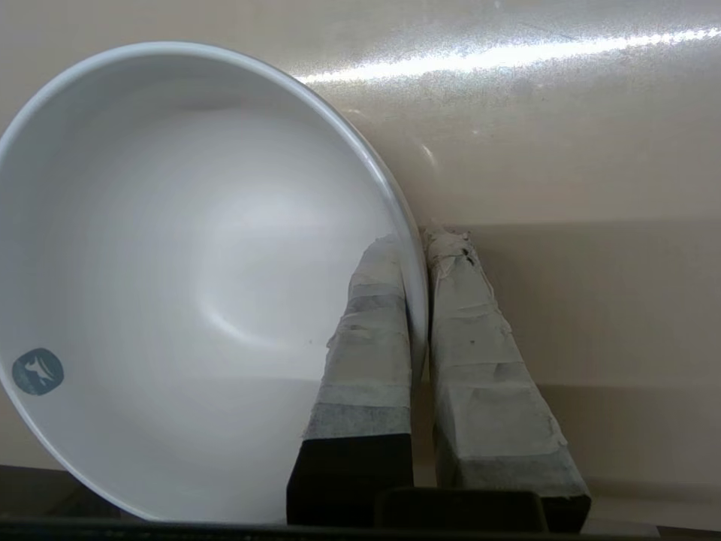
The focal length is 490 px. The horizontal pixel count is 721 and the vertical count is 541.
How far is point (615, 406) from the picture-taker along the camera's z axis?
15.8cm

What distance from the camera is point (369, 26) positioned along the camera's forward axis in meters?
0.16

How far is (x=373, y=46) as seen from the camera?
154 mm

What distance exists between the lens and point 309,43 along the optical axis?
16.0 centimetres

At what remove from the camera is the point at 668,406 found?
0.503ft

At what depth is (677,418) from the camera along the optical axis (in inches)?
6.06

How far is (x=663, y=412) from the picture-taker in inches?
6.09

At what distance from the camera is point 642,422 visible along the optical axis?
6.19 inches

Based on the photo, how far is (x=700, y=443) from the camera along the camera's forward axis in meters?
0.15
